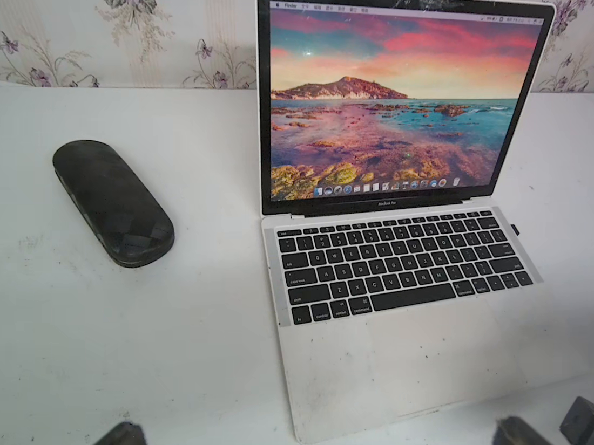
### What distance is the wireless mouse receiver at (515, 230) from the camera at in centimeters? No need to be exact.
~44 cm

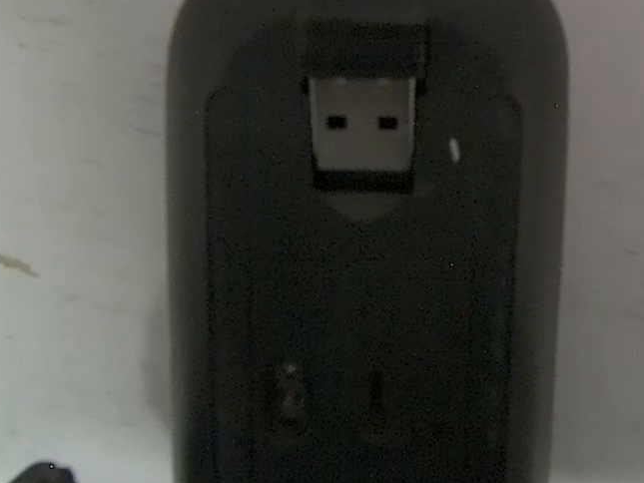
### What distance is the wireless mouse receiver at (363, 130) from the camera at in centimeters? No need to be exact.
~8 cm

